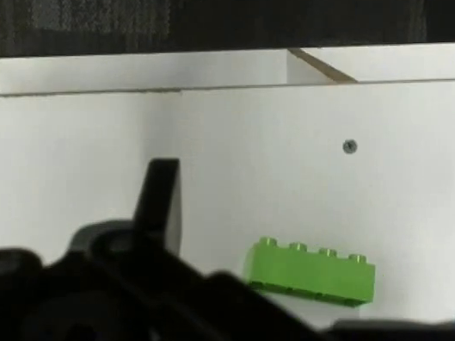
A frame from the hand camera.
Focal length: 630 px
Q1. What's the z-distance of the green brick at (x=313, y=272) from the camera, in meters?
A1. Roughly 0.315 meters.

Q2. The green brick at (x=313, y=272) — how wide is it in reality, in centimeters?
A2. Looks like 2.6 centimeters.

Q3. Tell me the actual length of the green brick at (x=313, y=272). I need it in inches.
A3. It's about 2.6 inches long.

